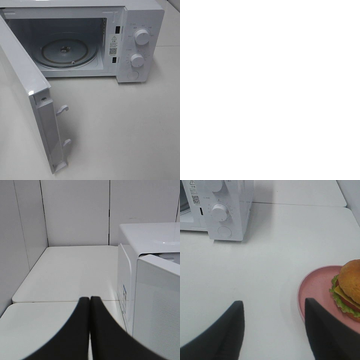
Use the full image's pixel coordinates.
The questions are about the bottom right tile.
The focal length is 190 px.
The distance from the camera to the round pink plate at <317, 289> is 42.4cm.
The range from the camera to point <320, 277> is 44.0cm.
In this photo, of point <190, 324> and point <216, 273>, the one closer to the camera is point <190, 324>.
